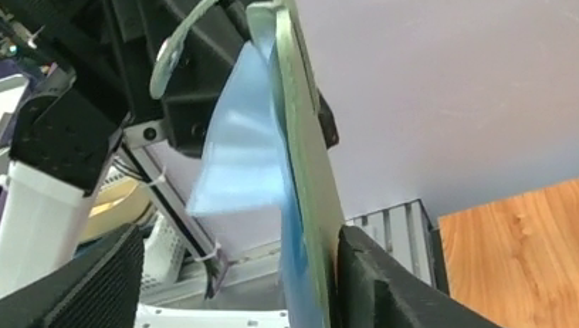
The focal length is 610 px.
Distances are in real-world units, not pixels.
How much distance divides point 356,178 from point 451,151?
121mm

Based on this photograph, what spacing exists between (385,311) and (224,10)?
15.4 centimetres

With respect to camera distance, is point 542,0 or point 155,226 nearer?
point 542,0

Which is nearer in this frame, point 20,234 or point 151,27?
point 151,27

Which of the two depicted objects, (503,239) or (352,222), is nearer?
(503,239)

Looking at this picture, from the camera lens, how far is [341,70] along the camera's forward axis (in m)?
0.694

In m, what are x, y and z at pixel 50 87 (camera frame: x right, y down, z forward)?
(-0.139, -0.044, 0.347)

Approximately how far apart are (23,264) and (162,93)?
24.5cm

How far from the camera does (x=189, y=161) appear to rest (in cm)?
78.8

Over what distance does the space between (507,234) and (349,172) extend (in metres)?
0.201

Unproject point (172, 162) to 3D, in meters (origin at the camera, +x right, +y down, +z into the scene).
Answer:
(-0.152, -0.002, 0.787)

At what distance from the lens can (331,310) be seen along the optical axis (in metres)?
0.138

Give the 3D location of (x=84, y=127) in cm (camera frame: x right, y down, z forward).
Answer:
(-11.9, -2.1, 34.9)

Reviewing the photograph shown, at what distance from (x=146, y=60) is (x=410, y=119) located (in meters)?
0.517

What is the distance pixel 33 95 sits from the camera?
1.148 ft

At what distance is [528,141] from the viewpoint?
72.5cm

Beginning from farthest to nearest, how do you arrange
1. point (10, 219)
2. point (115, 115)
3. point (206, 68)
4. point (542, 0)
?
1. point (542, 0)
2. point (10, 219)
3. point (115, 115)
4. point (206, 68)

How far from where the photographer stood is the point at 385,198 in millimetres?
795

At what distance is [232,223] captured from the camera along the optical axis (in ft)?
2.771

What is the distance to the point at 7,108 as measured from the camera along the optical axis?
558 millimetres

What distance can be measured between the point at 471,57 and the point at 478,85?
37 mm

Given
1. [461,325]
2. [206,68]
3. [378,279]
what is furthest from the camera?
[206,68]

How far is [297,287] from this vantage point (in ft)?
0.460
